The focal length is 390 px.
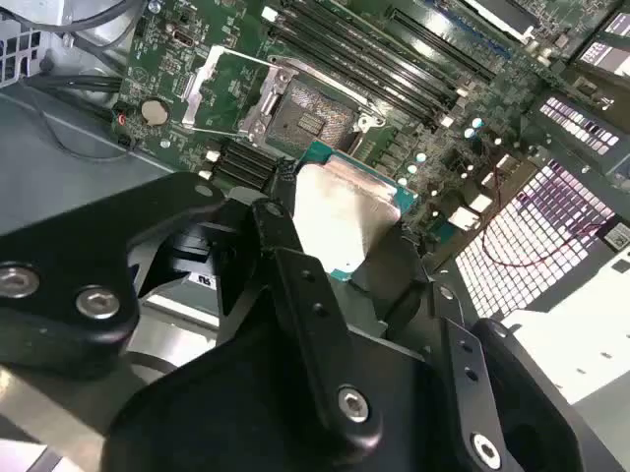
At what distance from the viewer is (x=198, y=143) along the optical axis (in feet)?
1.07

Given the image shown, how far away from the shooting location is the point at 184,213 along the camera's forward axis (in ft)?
0.30

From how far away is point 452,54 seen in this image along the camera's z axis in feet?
0.91

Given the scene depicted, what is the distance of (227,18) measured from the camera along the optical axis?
27.1 centimetres

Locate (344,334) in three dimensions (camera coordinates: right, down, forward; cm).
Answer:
(0.6, 1.9, 7.5)

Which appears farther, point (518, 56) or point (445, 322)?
point (518, 56)

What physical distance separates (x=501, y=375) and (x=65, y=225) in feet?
0.35

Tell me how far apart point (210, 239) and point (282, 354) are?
4.3 cm

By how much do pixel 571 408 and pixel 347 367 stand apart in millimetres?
60

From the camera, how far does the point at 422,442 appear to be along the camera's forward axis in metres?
0.07

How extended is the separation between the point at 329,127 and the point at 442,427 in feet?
0.88

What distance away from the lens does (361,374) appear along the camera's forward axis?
0.07 m

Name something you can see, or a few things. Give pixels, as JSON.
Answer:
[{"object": "cpu cover", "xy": [198, 80]}]

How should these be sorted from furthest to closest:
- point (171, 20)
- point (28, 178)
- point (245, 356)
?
point (171, 20) > point (28, 178) > point (245, 356)

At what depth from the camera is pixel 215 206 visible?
0.10m

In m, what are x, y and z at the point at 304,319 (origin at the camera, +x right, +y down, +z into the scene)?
(-0.002, 0.016, 0.073)

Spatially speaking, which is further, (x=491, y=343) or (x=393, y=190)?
(x=393, y=190)

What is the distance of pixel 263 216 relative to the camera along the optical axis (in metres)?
0.11
